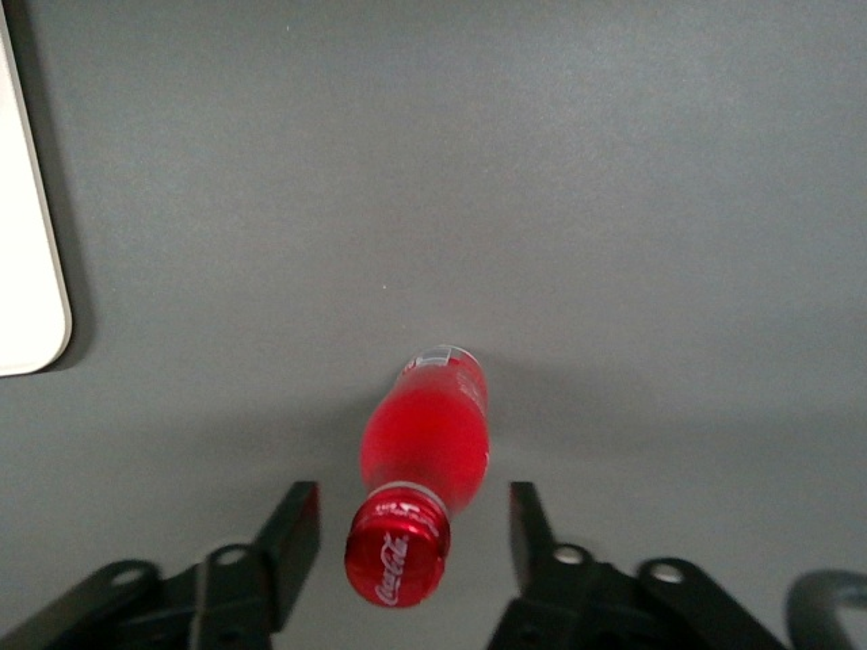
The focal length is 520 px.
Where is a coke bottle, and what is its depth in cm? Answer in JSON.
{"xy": [426, 434], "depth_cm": 17.3}
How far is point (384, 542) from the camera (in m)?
0.126
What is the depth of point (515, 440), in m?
0.310
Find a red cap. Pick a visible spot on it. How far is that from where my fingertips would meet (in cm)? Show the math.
Where the fingertips would meet: at (406, 505), depth ≈ 15.5 cm
Red cap: at (398, 540), depth ≈ 12.5 cm
Ahead = object depth - fingertip depth = 12.5 - 15.5 = -3.0 cm
Right of the fingertips ≈ 0.0 cm
Down from the fingertips ≈ -0.2 cm
Straight-line distance = sqrt(ahead^2 + right^2 + down^2) = sqrt((-3.0)^2 + 0.0^2 + (-0.2)^2) = 3.0 cm
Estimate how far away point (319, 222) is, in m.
0.299
